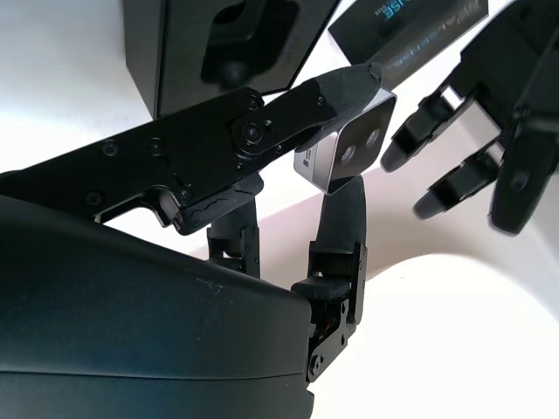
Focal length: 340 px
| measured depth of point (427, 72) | 17.3 in |
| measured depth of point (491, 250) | 42.8 in |
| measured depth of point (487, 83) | 8.6 in |
